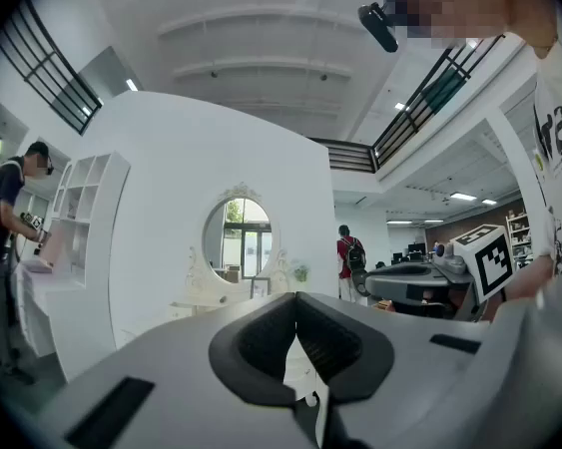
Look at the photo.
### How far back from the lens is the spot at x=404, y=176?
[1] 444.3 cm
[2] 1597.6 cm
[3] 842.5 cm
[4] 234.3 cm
4

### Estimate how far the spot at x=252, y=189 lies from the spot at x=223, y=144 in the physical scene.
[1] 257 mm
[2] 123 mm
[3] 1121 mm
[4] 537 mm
4

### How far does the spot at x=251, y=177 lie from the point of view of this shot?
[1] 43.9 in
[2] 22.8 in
1

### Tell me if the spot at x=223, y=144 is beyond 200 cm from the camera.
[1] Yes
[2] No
2

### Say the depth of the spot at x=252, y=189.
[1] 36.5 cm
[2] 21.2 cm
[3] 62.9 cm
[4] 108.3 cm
4

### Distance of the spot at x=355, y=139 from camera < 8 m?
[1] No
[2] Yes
2

